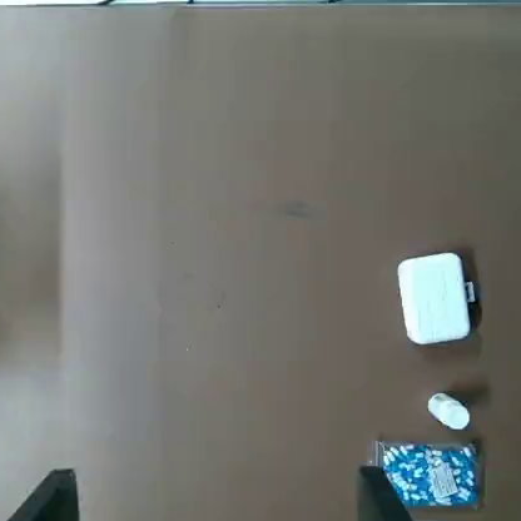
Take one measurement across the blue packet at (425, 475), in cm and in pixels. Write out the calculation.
Physical size ≈ 8.2 cm
Opposite edges: (424, 507), (426, 445)
Size in the image = √((426 − 424)² + (507 − 445)²) = 62 px
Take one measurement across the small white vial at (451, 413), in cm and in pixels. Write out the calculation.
Physical size ≈ 5.5 cm
Opposite edges: (433, 395), (465, 427)
Size in the image = √((465 − 433)² + (427 − 395)²) = 45 px
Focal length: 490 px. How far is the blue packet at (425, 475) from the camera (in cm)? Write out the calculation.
Depth = focal length × physical size / size in the image = 490 × 8.2 / 62 = 64.8 cm
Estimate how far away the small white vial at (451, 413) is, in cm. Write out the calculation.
Depth = focal length × physical size / size in the image = 490 × 5.5 / 45 = 59.9 cm
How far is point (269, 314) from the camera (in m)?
0.64
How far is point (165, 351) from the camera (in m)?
0.64
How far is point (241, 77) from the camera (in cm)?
62.1
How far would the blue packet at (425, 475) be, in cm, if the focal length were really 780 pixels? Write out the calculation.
Depth = focal length × physical size / size in the image = 780 × 8.2 / 62 = 103.2 cm
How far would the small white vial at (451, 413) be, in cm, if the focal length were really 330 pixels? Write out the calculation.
Depth = focal length × physical size / size in the image = 330 × 5.5 / 45 = 40.3 cm
